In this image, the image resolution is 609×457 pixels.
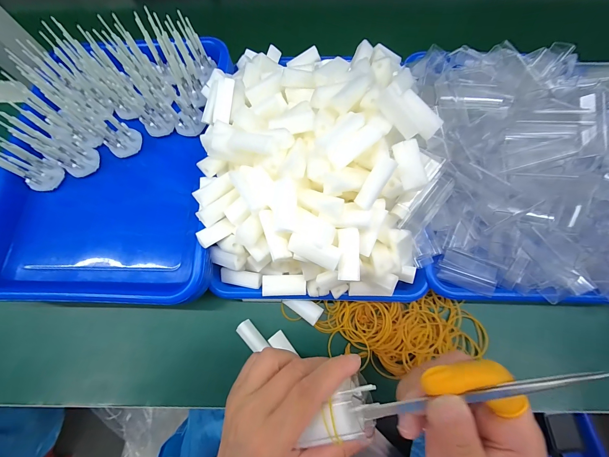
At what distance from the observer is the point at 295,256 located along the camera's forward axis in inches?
9.16

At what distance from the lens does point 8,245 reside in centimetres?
29.4

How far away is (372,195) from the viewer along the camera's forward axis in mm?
220

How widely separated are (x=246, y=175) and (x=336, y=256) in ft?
0.357

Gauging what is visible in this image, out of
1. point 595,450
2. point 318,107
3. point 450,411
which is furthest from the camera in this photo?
point 595,450

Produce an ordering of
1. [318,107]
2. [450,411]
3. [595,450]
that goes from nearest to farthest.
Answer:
[450,411], [318,107], [595,450]

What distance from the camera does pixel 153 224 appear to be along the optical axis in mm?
381

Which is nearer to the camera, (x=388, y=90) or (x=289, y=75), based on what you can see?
(x=388, y=90)

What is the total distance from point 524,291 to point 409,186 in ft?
0.579

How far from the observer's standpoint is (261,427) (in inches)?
6.34

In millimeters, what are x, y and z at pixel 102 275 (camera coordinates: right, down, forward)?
(-218, 50, 282)

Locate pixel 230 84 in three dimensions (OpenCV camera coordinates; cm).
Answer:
(-7.7, -15.1, 27.3)

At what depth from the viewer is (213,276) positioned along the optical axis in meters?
0.286

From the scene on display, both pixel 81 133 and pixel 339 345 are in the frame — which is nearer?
pixel 339 345

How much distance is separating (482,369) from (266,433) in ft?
0.436

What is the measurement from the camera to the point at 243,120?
254 mm

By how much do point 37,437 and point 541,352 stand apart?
1.114 m

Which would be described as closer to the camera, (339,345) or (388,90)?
(388,90)

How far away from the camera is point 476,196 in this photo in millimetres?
268

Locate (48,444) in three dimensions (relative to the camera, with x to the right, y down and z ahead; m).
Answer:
(-0.707, 0.594, 0.721)

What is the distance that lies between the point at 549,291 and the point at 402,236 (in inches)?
6.72

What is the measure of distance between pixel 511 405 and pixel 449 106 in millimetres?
243

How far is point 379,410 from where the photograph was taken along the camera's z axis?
0.165 metres
